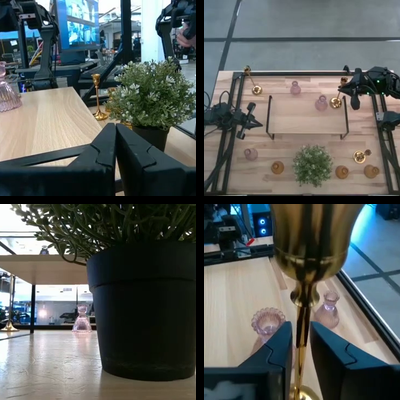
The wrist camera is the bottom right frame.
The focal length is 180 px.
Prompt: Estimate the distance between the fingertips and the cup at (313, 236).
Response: Around 6.4 centimeters

